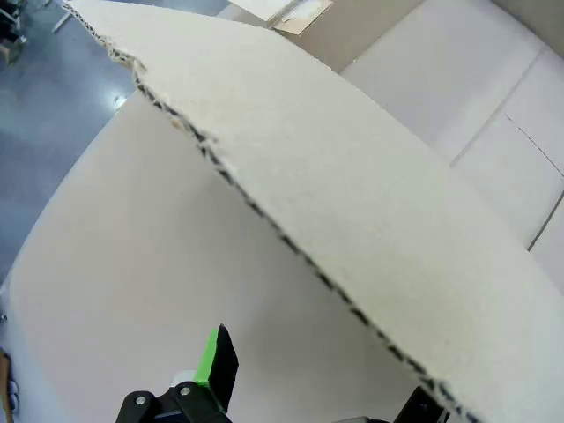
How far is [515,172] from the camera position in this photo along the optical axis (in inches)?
8.45

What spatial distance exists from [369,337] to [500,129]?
20.7 cm

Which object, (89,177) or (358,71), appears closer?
(358,71)

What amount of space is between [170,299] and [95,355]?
0.13m

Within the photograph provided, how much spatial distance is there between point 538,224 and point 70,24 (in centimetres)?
287.0

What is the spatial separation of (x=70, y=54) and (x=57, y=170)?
909mm

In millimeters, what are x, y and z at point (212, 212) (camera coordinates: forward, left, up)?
(272, 58, 2)

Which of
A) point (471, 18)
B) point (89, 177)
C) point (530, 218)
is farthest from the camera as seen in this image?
point (89, 177)

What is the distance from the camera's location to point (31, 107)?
173.3 cm

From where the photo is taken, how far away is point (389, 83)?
0.25 metres

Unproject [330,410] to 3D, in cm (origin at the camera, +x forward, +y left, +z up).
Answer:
(22.6, -4.2, -16.1)

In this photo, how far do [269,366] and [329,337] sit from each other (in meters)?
0.06

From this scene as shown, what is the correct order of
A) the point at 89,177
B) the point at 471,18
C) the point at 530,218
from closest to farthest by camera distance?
the point at 530,218 → the point at 471,18 → the point at 89,177

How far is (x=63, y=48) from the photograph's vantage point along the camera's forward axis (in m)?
1.75

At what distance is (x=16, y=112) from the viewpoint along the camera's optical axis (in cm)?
179.4

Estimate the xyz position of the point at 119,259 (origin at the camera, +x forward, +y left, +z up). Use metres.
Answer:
(0.291, 0.161, -0.045)

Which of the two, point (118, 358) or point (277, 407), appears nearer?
point (277, 407)

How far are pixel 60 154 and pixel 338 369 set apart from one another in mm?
1937

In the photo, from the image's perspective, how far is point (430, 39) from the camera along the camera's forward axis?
24.6cm

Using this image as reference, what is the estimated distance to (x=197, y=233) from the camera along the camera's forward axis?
273 mm

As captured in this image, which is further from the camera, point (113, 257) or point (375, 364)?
point (113, 257)

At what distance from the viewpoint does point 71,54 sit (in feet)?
5.57

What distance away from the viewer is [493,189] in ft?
0.72
